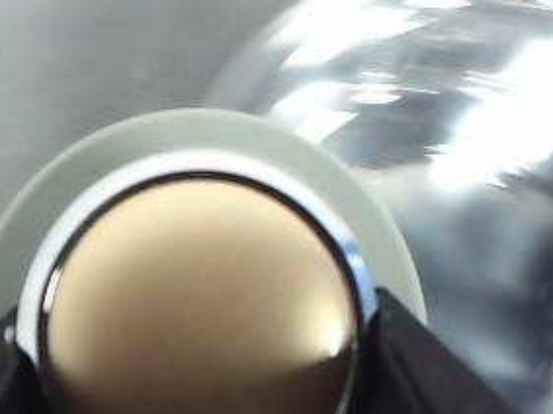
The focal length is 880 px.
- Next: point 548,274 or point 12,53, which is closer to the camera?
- point 548,274
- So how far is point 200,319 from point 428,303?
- 23.7 centimeters
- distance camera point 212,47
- 46.1 centimeters
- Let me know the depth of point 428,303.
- 33.6 centimeters
